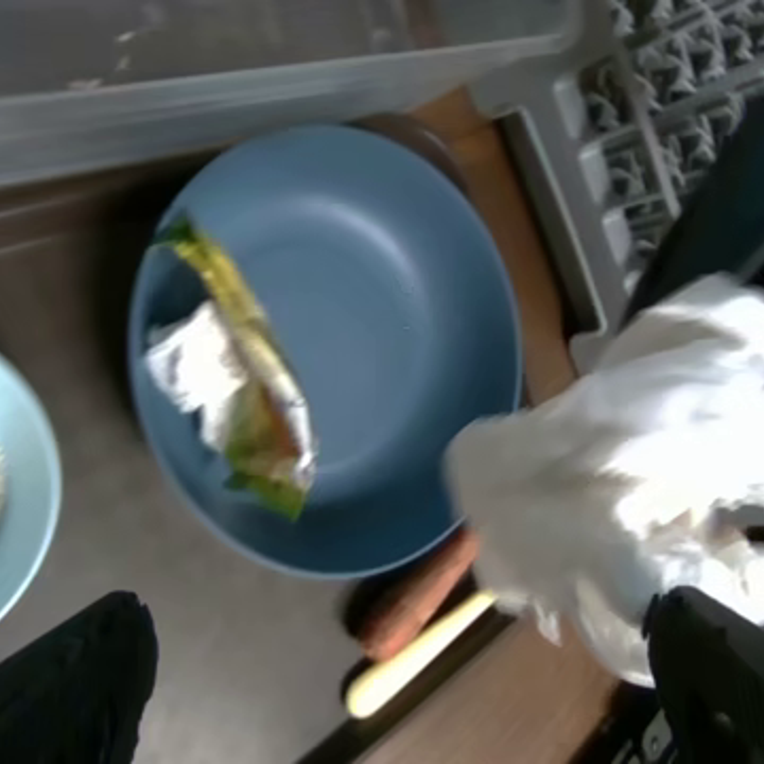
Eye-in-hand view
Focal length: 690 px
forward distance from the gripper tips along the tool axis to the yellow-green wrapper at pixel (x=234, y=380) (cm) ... 19.5
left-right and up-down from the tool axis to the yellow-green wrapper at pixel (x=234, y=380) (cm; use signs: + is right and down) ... (-6.9, 5.7)
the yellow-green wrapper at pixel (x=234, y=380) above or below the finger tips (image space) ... above
